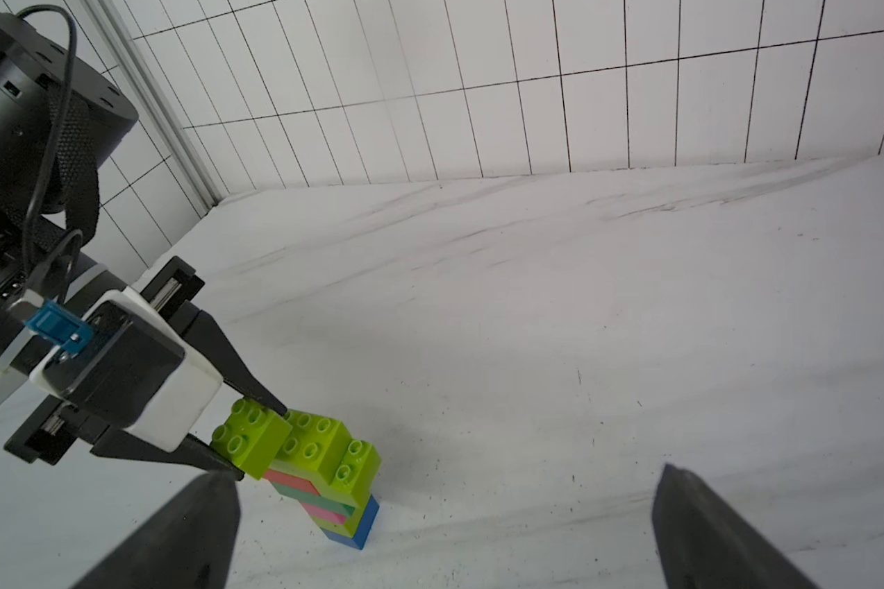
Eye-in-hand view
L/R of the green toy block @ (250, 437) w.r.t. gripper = left
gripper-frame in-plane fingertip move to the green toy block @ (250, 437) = 115 mm to the left / 136 mm down
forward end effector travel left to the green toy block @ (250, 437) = 131 mm
